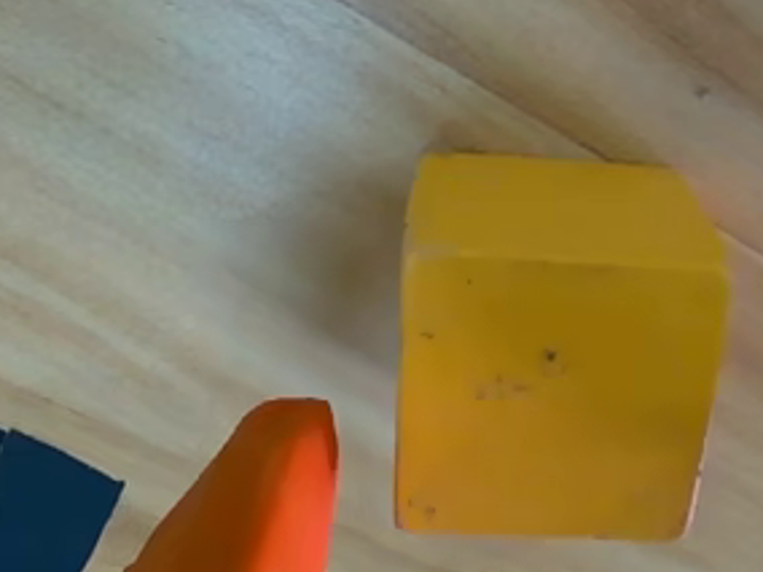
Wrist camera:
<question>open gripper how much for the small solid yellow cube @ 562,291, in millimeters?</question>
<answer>38 mm</answer>
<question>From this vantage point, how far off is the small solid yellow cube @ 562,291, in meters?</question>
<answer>0.122 m</answer>
